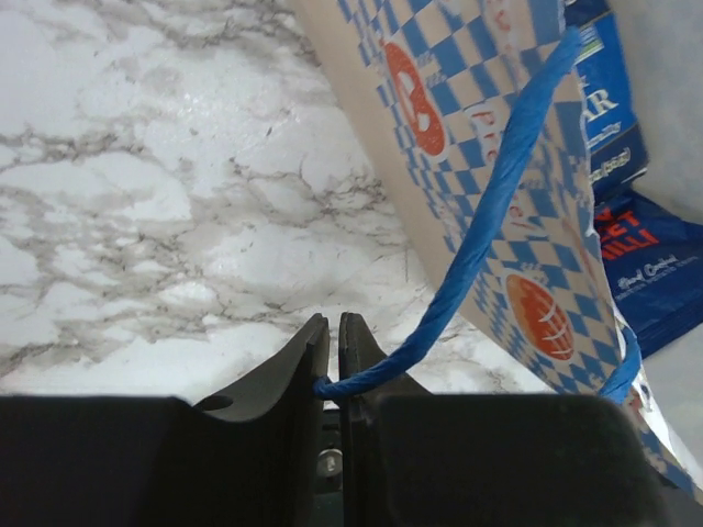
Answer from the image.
### State the distance between the gripper fingertips and the dark blue packet at (x=650, y=247). Round it.
21 cm

